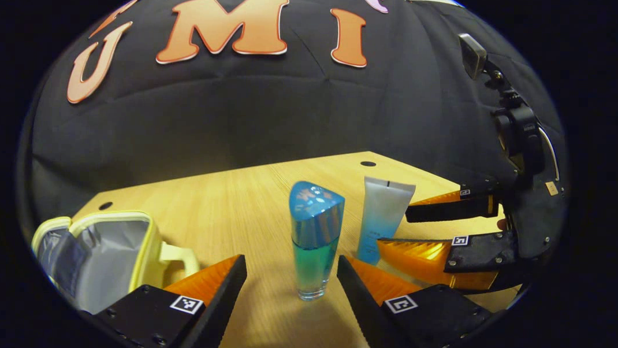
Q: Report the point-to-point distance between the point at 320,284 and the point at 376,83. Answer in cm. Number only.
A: 70.8
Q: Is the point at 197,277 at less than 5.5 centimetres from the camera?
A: no
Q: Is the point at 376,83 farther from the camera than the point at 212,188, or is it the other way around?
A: point at 376,83
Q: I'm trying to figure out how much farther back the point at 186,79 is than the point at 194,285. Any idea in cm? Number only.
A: 28.9
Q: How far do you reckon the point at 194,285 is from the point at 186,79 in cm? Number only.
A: 54.3
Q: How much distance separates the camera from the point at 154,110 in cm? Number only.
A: 35.5
